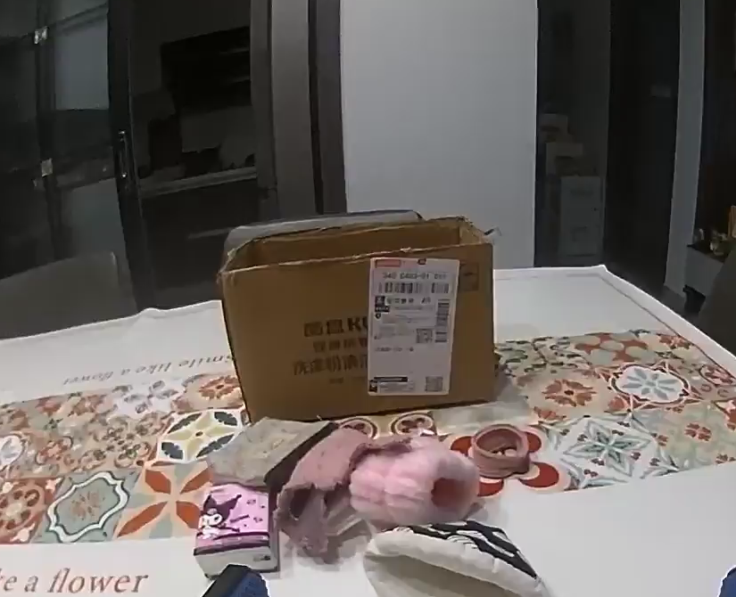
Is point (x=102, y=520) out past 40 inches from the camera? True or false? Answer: false
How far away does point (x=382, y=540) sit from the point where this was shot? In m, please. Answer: 0.269 meters
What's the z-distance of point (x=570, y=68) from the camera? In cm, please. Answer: 363.4 centimeters
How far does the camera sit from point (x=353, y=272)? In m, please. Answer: 0.450 meters
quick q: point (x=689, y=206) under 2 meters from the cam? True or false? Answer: false
